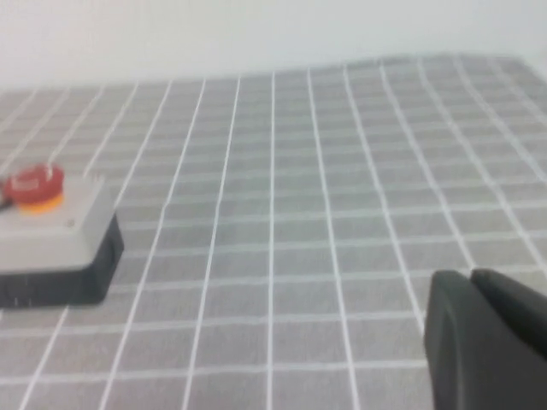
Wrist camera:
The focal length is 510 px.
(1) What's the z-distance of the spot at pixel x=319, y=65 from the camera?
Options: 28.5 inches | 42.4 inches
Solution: 28.5 inches
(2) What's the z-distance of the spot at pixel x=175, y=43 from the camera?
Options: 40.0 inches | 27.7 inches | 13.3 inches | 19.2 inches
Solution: 27.7 inches
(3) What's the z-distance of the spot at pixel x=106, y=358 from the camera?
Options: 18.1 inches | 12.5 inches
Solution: 12.5 inches
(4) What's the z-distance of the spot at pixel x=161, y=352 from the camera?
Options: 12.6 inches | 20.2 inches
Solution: 12.6 inches
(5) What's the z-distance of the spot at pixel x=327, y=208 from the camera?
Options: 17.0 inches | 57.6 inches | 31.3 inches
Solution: 17.0 inches
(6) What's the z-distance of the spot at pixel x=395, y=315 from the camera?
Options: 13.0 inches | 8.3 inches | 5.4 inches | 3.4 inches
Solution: 13.0 inches
